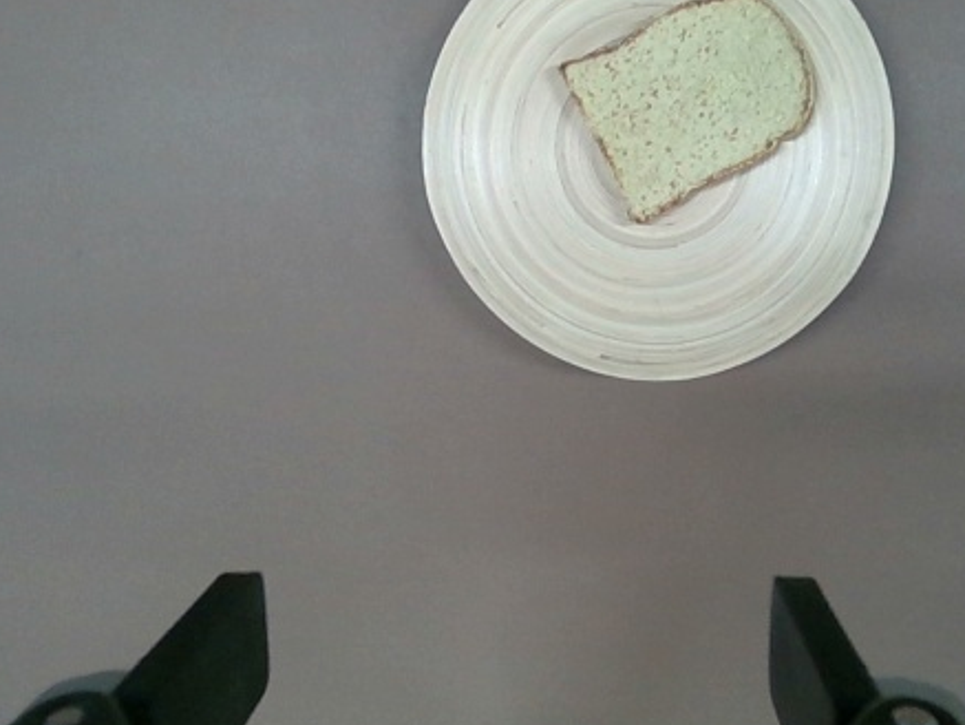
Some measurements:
Prompt: Looking at this photo directly, which side of the picture is the plate near (685, 295) on, left or right?
Response: right

Prompt: To get the plate near (685, 295) more centred, should the arm rotate the camera a bit left?
Response: no

